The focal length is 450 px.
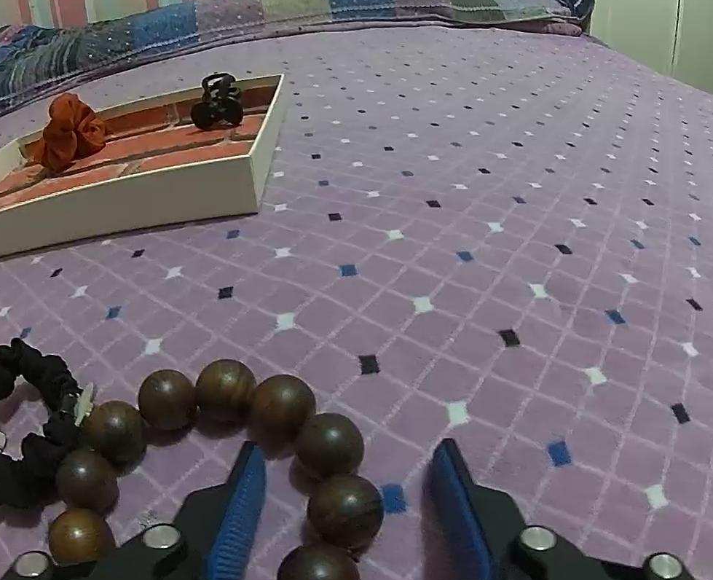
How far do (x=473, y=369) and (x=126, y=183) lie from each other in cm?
20.3

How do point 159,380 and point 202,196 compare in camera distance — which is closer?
point 159,380

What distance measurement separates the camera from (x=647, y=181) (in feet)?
0.930

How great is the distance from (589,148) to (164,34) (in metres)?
1.022

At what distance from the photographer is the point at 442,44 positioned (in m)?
0.754

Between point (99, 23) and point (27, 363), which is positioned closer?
point (27, 363)

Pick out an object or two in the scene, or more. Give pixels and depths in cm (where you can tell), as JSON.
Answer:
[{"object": "black scrunchie", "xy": [9, 439], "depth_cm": 12.7}, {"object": "wooden bead bracelet", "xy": [282, 406]}]

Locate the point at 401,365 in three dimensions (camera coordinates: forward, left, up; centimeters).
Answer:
(15.1, -1.5, -2.5)

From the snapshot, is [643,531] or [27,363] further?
[27,363]

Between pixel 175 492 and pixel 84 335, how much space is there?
0.314ft

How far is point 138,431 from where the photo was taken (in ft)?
0.396

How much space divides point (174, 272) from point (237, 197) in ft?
0.191

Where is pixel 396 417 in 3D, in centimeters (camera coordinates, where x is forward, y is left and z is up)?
(13.4, -1.2, -3.9)

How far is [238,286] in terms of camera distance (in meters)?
0.190

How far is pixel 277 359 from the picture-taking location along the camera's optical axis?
0.506ft

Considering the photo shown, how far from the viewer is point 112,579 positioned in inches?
2.22

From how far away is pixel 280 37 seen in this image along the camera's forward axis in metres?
0.949

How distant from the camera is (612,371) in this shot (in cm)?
14.3
